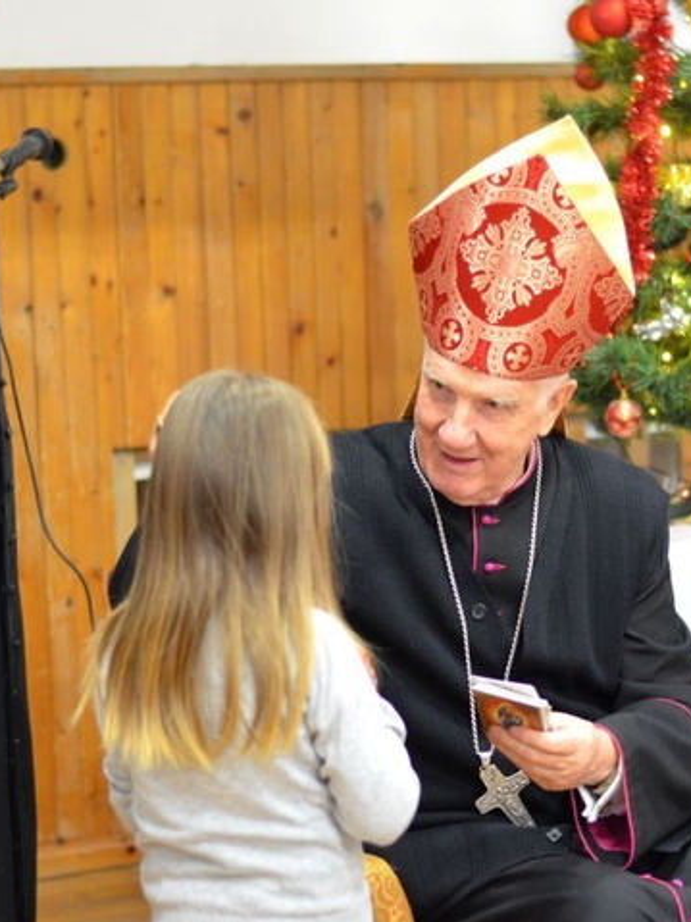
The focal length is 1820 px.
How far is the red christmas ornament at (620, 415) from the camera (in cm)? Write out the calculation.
Edge pixels: (623, 396), (623, 440)
Real span ≈ 8.3 cm
Span in pixels = 440 - 396 = 44 px
Depth = focal length × real span / span in pixels = 1820 × 8.3 / 44 = 343.3 cm
